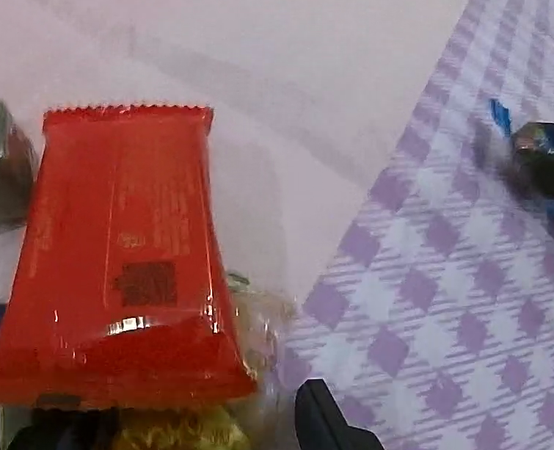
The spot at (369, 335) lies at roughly 5.7 inches from the camera.
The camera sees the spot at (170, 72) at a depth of 6.9 inches.
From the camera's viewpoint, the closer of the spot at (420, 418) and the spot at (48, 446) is the spot at (48, 446).
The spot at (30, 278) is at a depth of 3.8 inches.
